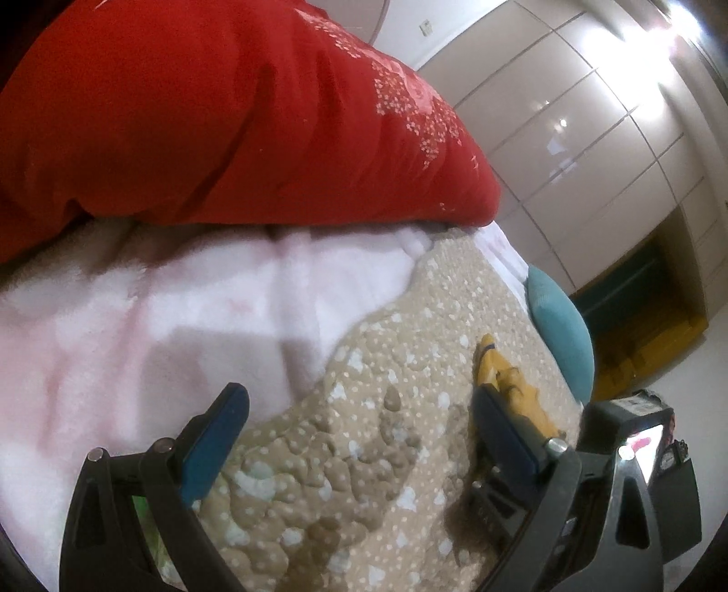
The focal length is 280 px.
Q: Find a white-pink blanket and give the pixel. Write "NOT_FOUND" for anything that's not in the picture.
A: (159, 310)
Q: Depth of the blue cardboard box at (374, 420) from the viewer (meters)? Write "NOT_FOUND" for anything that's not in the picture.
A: NOT_FOUND
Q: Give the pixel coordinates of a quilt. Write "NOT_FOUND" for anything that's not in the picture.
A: (364, 456)
